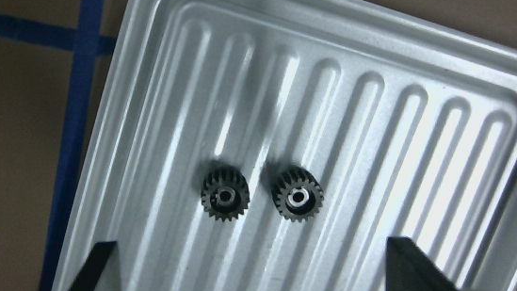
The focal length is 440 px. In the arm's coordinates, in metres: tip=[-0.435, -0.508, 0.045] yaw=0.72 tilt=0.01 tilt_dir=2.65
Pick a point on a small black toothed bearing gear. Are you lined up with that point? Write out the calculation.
Small black toothed bearing gear: pixel (225, 192)
Going straight down, the gripper lands at: (245, 216)
Offset right in the picture ~ -0.008 m
Offset up in the picture ~ 0.009 m
Picture right, in the arm's axes = (cos(yaw), sin(yaw)) = (cos(0.72), sin(0.72)) = (0.752, 0.659)
Picture up, in the arm's axes = (-sin(yaw), cos(yaw)) = (-0.659, 0.752)
Move = offset right * picture right + offset up * picture up = -0.008 * (0.752, 0.659) + 0.009 * (-0.659, 0.752) = (-0.012, 0.001) m
New position = tip + move = (-0.435, -0.508) + (-0.012, 0.001) = (-0.447, -0.507) m
Length of the move = sqrt((-0.012)**2 + 0.001**2) = 0.012 m
Lined up (within 0.02 m)? 0.012 < 0.02, so yes
